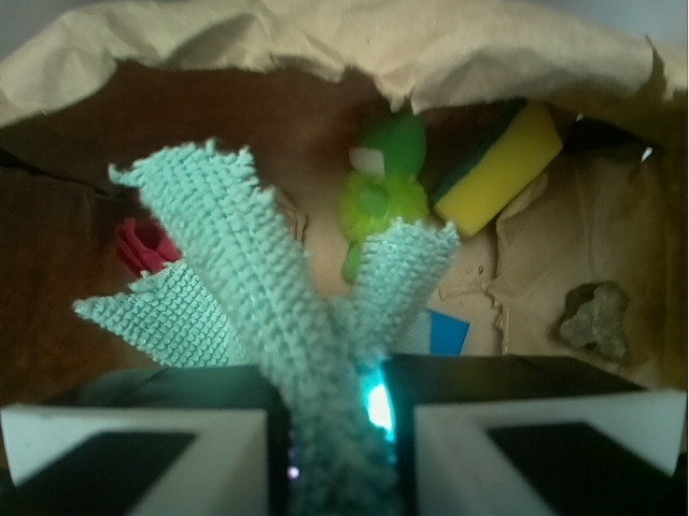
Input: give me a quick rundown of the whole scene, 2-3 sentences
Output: A gripper is holding a pale teal knitted cloth above a brown box with torn edges. Below it are a green toy, a yellow and dark green sponge, a grey rock-like lump and something red. A flat blue piece is also partly visible behind the cloth.
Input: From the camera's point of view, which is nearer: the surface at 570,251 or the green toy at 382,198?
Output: The green toy at 382,198.
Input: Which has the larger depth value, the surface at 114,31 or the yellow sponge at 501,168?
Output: The yellow sponge at 501,168.
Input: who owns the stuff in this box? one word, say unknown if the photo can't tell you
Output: Unknown
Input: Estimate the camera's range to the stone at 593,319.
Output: 0.15 m.
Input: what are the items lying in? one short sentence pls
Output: They're lying in what looks like a worn brown cardboard box with torn edges.
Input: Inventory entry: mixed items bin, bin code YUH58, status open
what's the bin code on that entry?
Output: Bin code YUH58
